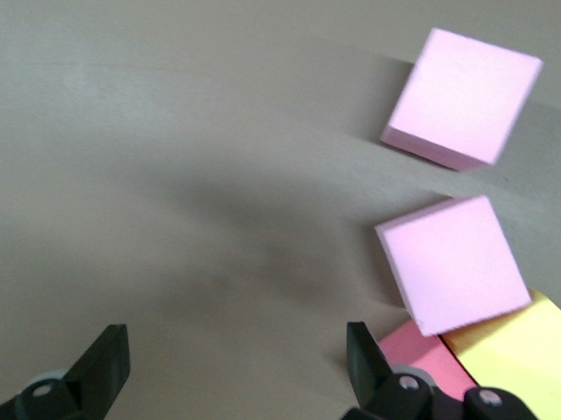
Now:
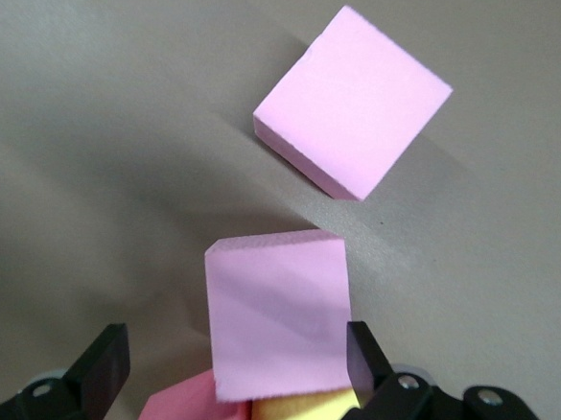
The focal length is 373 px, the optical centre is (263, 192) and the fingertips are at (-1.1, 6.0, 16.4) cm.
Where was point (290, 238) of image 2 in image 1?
[443, 205]
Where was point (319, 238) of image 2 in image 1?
[467, 199]
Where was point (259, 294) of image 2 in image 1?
[432, 252]
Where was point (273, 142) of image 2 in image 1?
[403, 141]
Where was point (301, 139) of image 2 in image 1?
[430, 132]
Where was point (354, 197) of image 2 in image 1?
[483, 162]
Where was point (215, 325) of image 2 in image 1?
[404, 285]
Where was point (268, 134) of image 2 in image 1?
[399, 137]
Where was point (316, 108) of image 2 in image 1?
[436, 107]
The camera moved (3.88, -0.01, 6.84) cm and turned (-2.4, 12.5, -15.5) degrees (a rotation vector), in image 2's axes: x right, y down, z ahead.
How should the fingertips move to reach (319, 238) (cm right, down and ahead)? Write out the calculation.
In image 1: (467, 199)
Lens distortion: small
With the camera's turn undone = (467, 199) rotated by (2.4, -12.5, 15.5) degrees = (365, 223)
Shift in x = 365 − 319 = 46 px
Pixels from centre = 365 − 263 = 102 px
Depth = (focal length × move right − pixels from centre × move ahead) / shift = (373 × 3.88 − 102 × 6.84) / 46 = (1447.24 − 697.68) / 46 = 749.56 / 46 = 16.3 cm
Right of the camera = (x − centre x) × depth / focal length = (319 − 263) × 16.3 / 373 = 2.4 cm
Down from the camera = (y − centre y) × depth / focal length = (238 − 192) × 16.3 / 373 = 2.0 cm
Offset = (right, down, depth) − fingertips = (2.4, 2.0, 16.3) − (-1.1, 6.0, 16.4) = (3.5, -4.0, -0.1) cm
Between the fingers? no
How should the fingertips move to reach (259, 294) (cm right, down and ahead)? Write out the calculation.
In image 1: (432, 252)
Lens distortion: small
With the camera's turn undone = (432, 252) rotated by (2.4, -12.5, 15.5) degrees = (323, 262)
Shift in x = 323 − 259 = 64 px
Pixels from centre = 323 − 263 = 60 px
Depth = (focal length × move right − pixels from centre × move ahead) / shift = (373 × 3.88 − 60 × 6.84) / 64 = (1447.24 − 410.4) / 64 = 1036.84 / 64 = 16.2 cm
Right of the camera = (x − centre x) × depth / focal length = (259 − 263) × 16.2 / 373 = -0.2 cm
Down from the camera = (y − centre y) × depth / focal length = (294 − 192) × 16.2 / 373 = 4.4 cm
Offset = (right, down, depth) − fingertips = (-0.2, 4.4, 16.2) − (-1.1, 6.0, 16.4) = (0.9, -1.6, -0.2) cm
Between the fingers? maybe
